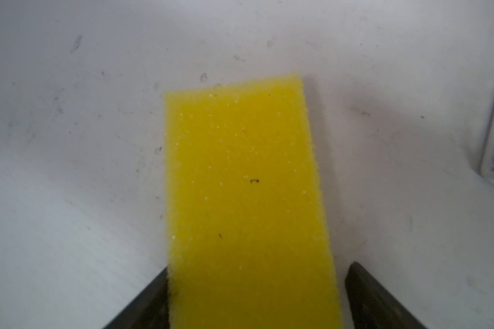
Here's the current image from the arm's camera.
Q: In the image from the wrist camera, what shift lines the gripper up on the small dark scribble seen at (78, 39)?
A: 0.12 m left and 0.09 m up in the tool frame.
